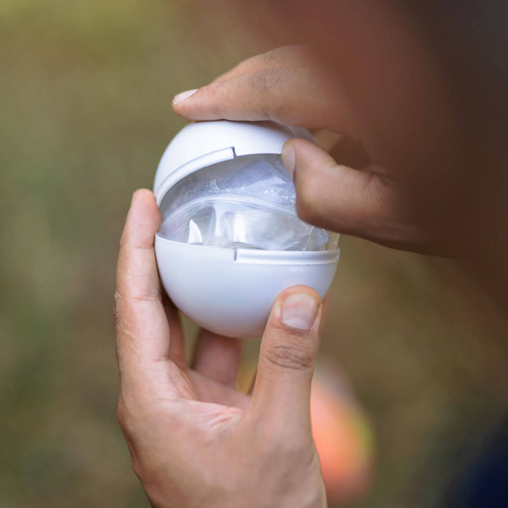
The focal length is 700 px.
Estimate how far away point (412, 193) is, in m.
0.243
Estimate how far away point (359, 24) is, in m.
0.223
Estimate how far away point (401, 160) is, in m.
0.243
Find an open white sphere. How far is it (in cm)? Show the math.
Pixel: (234, 225)
Endpoints: (216, 122), (253, 337)
Apparent size = √((253 − 216)² + (337 − 122)²) = 218 px
True size ≈ 8.8 cm
Distance from the camera = focal length × true size ÷ apparent size = 700 × 8.8 ÷ 218 = 28.3 cm
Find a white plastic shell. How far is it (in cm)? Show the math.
Pixel: (230, 270)
Endpoints: (213, 122), (245, 337)
Apparent size = √((245 − 213)² + (337 − 122)²) = 217 px
True size ≈ 8.8 cm
Distance from the camera = focal length × true size ÷ apparent size = 700 × 8.8 ÷ 217 = 28.4 cm
